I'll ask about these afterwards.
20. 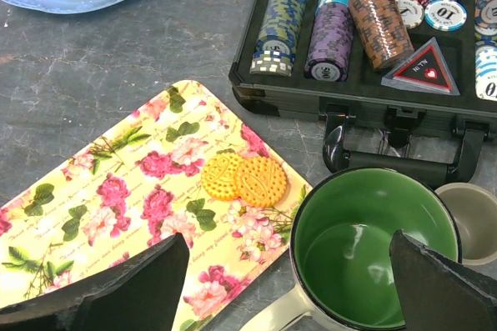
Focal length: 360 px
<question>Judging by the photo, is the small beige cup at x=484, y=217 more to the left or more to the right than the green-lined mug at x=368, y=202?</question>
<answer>right</answer>
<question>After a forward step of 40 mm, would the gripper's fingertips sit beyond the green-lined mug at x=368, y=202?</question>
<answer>no</answer>
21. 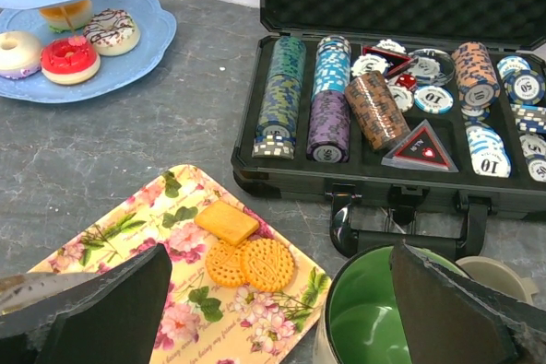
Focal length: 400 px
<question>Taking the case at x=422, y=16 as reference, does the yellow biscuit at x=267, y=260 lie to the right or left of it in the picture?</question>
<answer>left</answer>
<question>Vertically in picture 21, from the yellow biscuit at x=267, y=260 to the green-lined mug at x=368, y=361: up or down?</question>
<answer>down</answer>
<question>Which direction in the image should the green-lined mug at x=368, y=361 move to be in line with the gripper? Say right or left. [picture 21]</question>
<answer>left</answer>
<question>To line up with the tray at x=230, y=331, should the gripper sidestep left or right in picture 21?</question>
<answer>left</answer>
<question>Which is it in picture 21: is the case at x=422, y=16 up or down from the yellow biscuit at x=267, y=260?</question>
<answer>up</answer>
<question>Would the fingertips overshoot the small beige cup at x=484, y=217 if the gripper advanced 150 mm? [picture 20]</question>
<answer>yes</answer>
